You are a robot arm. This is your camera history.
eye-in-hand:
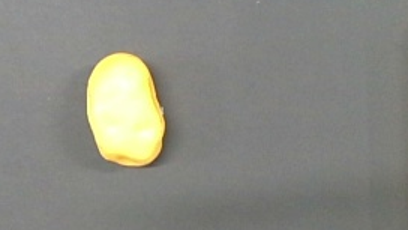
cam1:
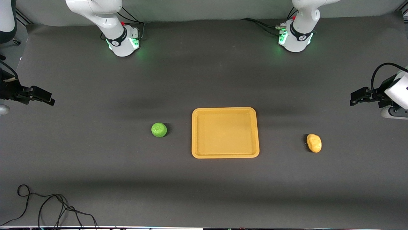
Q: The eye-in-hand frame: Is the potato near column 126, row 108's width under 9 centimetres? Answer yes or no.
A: yes
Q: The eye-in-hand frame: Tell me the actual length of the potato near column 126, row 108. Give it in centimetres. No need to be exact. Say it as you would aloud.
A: nine centimetres
